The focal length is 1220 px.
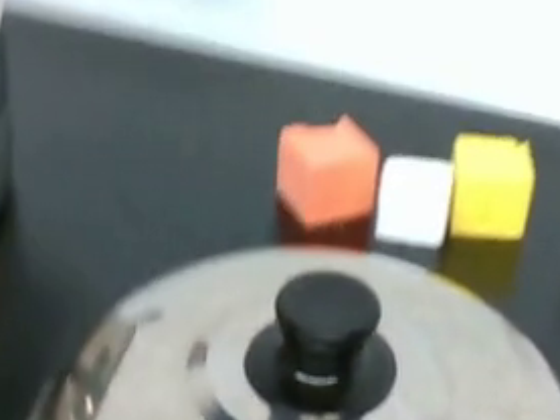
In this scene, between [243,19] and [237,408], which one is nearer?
[237,408]

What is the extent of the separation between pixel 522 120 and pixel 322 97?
0.365 ft

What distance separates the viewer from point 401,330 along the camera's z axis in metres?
0.454

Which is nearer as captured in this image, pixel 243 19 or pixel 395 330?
pixel 395 330

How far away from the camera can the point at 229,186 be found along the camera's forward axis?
606 mm

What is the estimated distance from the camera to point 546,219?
0.597m

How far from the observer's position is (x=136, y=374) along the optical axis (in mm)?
435

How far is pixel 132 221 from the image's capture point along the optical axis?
578 millimetres

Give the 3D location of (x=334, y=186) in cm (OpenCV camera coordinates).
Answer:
(2.6, -1.1, 58.0)

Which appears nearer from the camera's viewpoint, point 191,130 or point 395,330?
point 395,330

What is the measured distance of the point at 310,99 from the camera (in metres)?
0.679

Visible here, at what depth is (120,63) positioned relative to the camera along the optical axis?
697 mm

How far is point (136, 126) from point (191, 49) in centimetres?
8.7

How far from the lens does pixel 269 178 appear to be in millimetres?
615

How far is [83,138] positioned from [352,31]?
0.179 m

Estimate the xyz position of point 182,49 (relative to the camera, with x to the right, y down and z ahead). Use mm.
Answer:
(-57, -94, 713)

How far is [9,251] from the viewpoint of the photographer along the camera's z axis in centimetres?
55.5

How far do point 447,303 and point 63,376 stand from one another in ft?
0.495

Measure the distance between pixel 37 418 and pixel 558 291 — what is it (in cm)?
23.9

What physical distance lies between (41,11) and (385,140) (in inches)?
9.17

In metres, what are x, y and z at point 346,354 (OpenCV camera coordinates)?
(0.022, 0.049, 0.410)
